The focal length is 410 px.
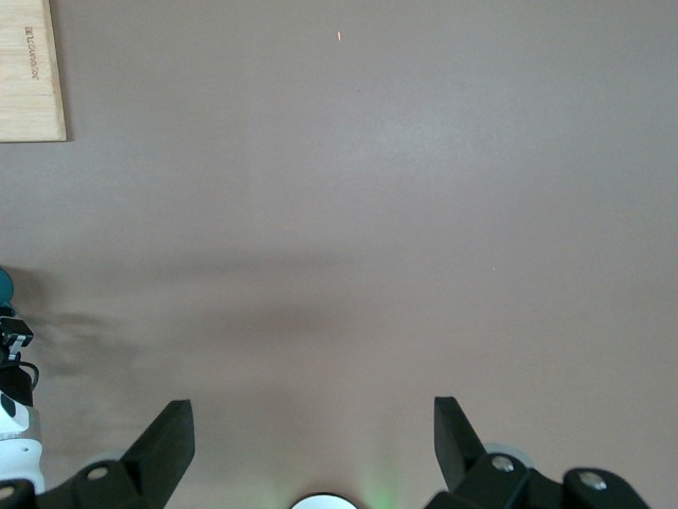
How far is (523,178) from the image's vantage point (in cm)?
60.6

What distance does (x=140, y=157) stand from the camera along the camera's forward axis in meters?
0.619

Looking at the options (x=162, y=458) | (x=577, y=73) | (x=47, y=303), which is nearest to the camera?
(x=162, y=458)

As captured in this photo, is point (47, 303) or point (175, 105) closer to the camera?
point (175, 105)

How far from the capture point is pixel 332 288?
644mm

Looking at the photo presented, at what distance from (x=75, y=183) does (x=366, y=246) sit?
0.459m

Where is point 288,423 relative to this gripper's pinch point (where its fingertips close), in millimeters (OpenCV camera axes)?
(-78, 221, 522)

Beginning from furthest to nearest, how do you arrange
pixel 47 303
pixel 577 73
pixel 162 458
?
pixel 47 303
pixel 577 73
pixel 162 458

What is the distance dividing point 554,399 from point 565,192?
0.333 meters

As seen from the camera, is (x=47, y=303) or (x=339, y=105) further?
(x=47, y=303)

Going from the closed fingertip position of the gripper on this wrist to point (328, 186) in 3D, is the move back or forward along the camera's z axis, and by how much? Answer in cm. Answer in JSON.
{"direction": "forward", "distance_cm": 45.3}

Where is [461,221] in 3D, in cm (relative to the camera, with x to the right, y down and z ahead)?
(18.1, -5.3, 62.0)

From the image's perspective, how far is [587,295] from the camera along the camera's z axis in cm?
63.3

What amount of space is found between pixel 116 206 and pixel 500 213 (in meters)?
0.590

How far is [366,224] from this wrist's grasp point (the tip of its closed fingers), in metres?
0.476

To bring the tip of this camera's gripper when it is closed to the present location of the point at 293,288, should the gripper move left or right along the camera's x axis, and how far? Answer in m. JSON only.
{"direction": "left", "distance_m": 0.064}

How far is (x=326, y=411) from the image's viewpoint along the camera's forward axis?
68.0cm

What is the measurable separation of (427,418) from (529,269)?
0.291 meters

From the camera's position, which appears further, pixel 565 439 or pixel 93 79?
pixel 565 439

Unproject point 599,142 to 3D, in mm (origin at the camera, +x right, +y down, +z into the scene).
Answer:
(376, -166, 593)

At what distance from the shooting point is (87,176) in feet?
2.053

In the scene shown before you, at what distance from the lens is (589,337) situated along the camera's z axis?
64.4 centimetres

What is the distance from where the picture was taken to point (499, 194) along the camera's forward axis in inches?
24.05

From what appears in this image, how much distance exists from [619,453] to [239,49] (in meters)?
0.878

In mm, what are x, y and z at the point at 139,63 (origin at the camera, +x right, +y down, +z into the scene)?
(-297, -283, 595)

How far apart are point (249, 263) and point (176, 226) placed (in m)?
0.127

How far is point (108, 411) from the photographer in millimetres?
692
